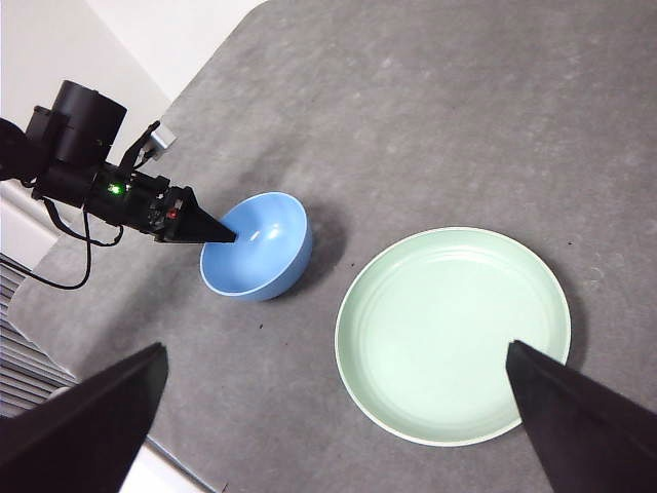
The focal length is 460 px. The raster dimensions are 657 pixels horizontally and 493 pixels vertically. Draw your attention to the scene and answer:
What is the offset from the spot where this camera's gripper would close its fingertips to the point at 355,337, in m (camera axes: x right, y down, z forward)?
(0.017, 0.057, 0.312)

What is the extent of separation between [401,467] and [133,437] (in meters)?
0.312

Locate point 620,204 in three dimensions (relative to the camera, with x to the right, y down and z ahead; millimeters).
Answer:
(253, -36, 416)

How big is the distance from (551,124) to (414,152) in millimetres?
149

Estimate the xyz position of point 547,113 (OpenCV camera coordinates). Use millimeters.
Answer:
(228, -143, 504)

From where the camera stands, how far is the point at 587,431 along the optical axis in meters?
0.088

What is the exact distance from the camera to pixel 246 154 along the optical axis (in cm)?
69.2

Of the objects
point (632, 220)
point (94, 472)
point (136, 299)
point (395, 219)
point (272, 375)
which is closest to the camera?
point (94, 472)

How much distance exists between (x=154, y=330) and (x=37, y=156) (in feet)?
0.780

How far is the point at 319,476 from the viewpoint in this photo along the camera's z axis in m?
0.392

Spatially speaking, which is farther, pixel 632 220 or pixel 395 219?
pixel 395 219

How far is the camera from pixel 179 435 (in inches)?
18.46

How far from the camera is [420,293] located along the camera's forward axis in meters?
0.439

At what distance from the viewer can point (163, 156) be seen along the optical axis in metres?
0.783

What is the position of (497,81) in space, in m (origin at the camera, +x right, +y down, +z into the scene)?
(0.194, -0.198, 0.561)

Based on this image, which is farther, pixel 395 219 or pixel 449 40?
pixel 449 40

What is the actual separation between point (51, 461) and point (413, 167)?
49.8 cm

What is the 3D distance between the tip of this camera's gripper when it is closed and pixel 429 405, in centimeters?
28.9

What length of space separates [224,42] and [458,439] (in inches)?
34.04

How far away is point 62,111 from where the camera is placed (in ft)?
1.443

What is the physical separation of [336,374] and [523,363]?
1.120 feet

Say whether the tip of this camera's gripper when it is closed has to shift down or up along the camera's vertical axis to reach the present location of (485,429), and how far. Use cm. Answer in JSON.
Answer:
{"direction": "down", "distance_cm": 11.0}

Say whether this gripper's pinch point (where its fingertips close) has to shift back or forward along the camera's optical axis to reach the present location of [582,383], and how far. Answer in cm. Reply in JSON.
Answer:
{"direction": "back", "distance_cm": 2.7}

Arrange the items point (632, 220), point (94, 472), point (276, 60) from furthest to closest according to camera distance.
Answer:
point (276, 60) > point (632, 220) > point (94, 472)

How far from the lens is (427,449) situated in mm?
371

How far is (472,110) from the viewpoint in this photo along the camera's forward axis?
0.552 meters
